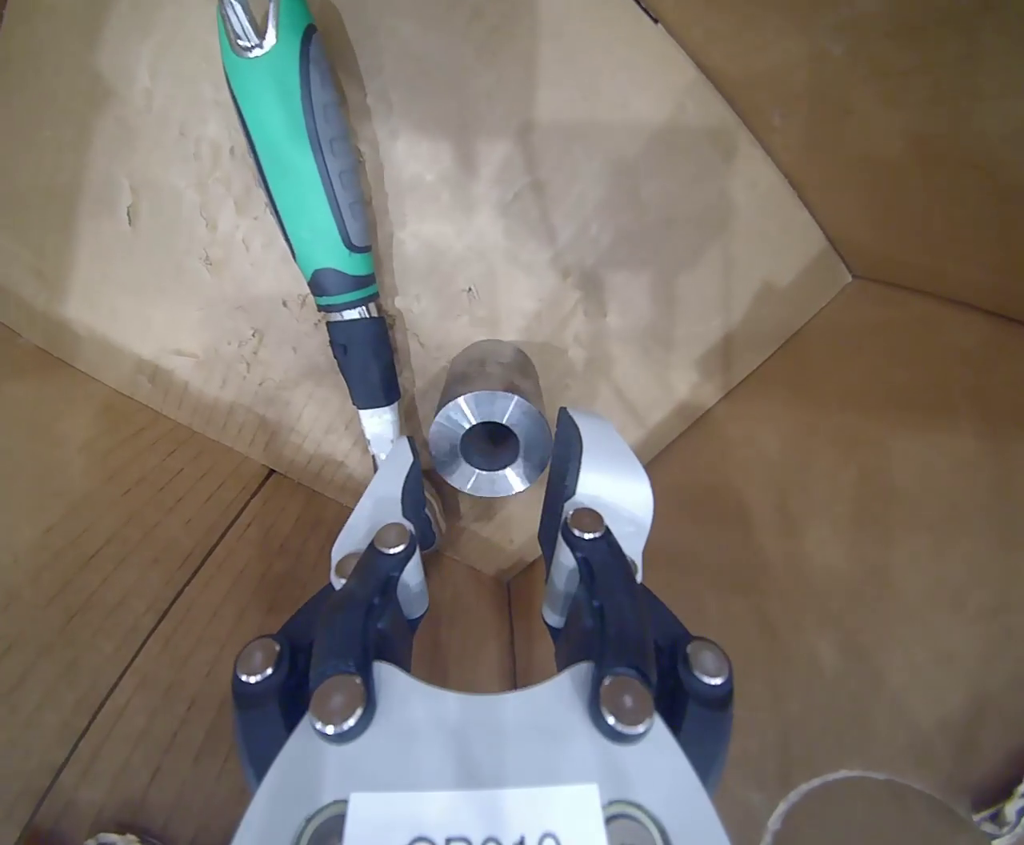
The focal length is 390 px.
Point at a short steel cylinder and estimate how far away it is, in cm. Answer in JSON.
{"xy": [491, 442], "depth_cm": 12.7}
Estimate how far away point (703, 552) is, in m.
0.14
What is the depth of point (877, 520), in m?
0.10
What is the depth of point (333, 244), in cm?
11.3
